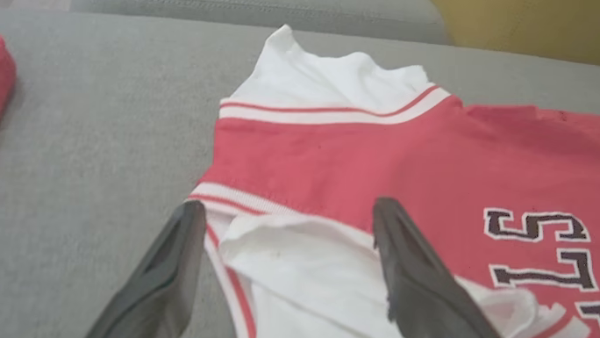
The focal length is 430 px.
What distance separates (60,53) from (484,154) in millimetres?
296

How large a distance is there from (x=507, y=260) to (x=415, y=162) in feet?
0.23

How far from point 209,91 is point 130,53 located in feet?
0.26

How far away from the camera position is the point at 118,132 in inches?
9.31

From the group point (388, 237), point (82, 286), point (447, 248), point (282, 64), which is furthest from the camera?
point (282, 64)

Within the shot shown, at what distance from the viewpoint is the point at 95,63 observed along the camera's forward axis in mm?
290

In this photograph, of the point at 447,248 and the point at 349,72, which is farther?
the point at 349,72

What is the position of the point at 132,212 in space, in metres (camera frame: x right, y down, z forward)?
(-0.078, 0.020, 0.197)

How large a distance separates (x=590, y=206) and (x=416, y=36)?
1.481ft

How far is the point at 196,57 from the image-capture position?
32.3 cm

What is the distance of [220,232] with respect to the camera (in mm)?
195

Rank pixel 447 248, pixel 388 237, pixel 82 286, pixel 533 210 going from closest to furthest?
pixel 388 237 < pixel 82 286 < pixel 447 248 < pixel 533 210

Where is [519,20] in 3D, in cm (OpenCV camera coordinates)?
(32.6, -22.1, 64.5)

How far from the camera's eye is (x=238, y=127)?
9.73 inches

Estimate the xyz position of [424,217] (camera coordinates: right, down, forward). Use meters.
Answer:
(0.065, 0.025, 0.226)

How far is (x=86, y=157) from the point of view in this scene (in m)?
0.22

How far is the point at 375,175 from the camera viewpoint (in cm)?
23.4

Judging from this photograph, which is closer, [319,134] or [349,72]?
[319,134]

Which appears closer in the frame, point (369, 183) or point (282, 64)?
point (369, 183)

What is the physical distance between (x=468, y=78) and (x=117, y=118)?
0.982ft

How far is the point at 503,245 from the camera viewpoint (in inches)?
8.89

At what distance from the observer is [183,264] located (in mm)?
86

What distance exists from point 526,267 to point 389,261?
0.16 m
